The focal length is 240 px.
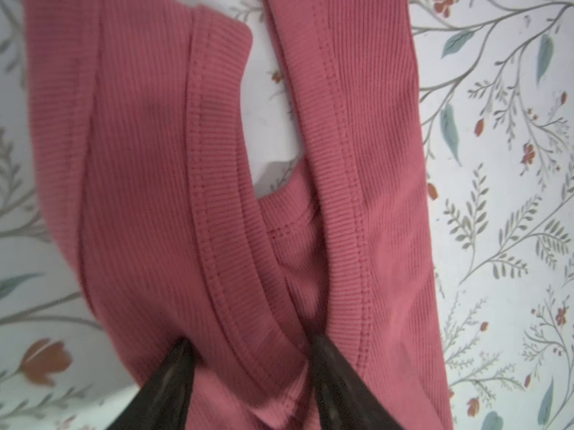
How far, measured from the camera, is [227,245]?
0.307ft

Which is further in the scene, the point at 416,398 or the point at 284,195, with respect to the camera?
the point at 416,398

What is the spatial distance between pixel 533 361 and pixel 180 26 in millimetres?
278

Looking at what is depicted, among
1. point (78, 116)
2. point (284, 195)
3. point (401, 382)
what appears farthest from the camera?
point (401, 382)

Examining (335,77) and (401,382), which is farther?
(401,382)

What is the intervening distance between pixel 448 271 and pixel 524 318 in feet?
0.253

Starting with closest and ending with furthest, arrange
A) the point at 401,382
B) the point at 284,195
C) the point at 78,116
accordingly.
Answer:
the point at 78,116 < the point at 284,195 < the point at 401,382

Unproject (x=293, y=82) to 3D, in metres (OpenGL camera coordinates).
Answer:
(0.002, 0.054, -0.104)

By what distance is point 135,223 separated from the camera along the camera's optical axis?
80mm

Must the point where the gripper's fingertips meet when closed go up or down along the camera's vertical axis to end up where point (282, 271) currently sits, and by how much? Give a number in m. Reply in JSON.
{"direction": "up", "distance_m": 0.027}

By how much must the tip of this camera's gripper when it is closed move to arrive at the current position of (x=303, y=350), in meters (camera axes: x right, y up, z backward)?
(0.020, -0.006, -0.016)

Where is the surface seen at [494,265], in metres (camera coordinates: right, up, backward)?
(0.127, -0.029, -0.168)

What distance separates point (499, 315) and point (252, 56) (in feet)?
0.672

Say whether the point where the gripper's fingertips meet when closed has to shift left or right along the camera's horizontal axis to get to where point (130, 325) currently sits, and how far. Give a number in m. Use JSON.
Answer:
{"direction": "left", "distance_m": 0.042}

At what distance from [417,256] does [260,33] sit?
125mm

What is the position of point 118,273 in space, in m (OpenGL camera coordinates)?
(-0.058, -0.019, -0.076)

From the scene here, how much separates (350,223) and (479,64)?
12.6 cm

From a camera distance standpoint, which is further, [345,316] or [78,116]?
[345,316]

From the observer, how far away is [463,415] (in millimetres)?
162

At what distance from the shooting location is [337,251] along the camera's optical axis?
0.111m

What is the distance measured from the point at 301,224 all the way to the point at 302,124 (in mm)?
41

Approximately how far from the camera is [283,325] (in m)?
0.106

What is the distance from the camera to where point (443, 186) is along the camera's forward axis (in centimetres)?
14.7

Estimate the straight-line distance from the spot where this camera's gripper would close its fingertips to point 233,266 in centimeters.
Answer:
3.2

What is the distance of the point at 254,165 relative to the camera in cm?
10.2

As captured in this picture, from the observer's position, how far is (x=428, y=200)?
143 mm

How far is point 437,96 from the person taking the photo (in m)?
0.142
